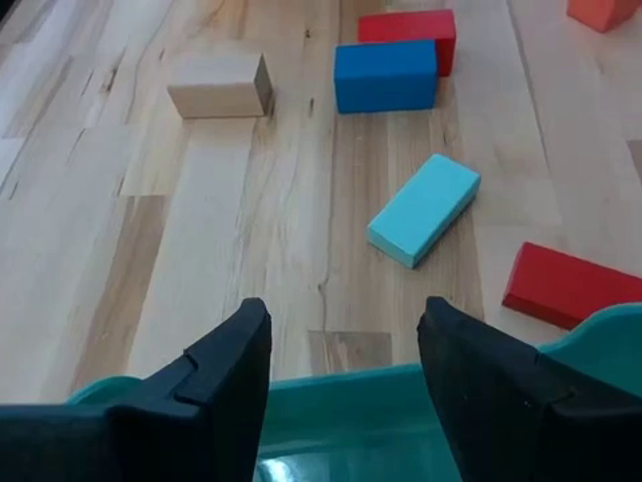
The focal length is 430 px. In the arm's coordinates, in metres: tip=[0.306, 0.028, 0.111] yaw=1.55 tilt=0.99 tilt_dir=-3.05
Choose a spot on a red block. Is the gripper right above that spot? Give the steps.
Red block: pixel (562, 287)
Going straight down, the gripper lands at: (358, 388)
Offset right in the picture ≈ 0.091 m
Offset up in the picture ≈ 0.049 m
Picture right, in the arm's axes = (cos(yaw), sin(yaw)) = (cos(1.55), sin(1.55)) = (0.021, 1.000)
Picture up, in the arm's axes = (-sin(yaw), cos(yaw)) = (-1.000, 0.021)
Move = offset right * picture right + offset up * picture up = 0.091 * (0.021, 1.000) + 0.049 * (-1.000, 0.021) = (-0.047, 0.092) m
New position = tip + move = (0.306, 0.028) + (-0.047, 0.092) = (0.259, 0.120) m
Distance to move = sqrt((-0.047)^2 + 0.092^2) = 0.103 m
Lined up (within 0.02 m)? 0.103 >= 0.02, so no
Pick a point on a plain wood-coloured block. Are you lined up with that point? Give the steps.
Plain wood-coloured block: pixel (221, 87)
Going straight down, the gripper lands at: (358, 388)
Offset right in the picture ≈ -0.072 m
Offset up in the picture ≈ 0.193 m
Picture right, in the arm's axes = (cos(yaw), sin(yaw)) = (cos(1.55), sin(1.55)) = (0.021, 1.000)
Picture up, in the arm's axes = (-sin(yaw), cos(yaw)) = (-1.000, 0.021)
Move = offset right * picture right + offset up * picture up = -0.072 * (0.021, 1.000) + 0.193 * (-1.000, 0.021) = (-0.195, -0.068) m
New position = tip + move = (0.306, 0.028) + (-0.195, -0.068) = (0.111, -0.040) m
Distance to move = sqrt((-0.195)^2 + (-0.068)^2) = 0.207 m
Lined up (within 0.02 m)? 0.207 >= 0.02, so no
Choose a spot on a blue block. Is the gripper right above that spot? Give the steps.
Blue block: pixel (387, 79)
Going straight down, the gripper lands at: (358, 388)
Offset right in the picture ≈ 0.030 m
Offset up in the picture ≈ 0.181 m
Picture right, in the arm's axes = (cos(yaw), sin(yaw)) = (cos(1.55), sin(1.55)) = (0.021, 1.000)
Picture up, in the arm's axes = (-sin(yaw), cos(yaw)) = (-1.000, 0.021)
Move = offset right * picture right + offset up * picture up = 0.030 * (0.021, 1.000) + 0.181 * (-1.000, 0.021) = (-0.180, 0.034) m
New position = tip + move = (0.306, 0.028) + (-0.180, 0.034) = (0.126, 0.062) m
Distance to move = sqrt((-0.180)^2 + 0.034^2) = 0.183 m
Lined up (within 0.02 m)? 0.183 >= 0.02, so no
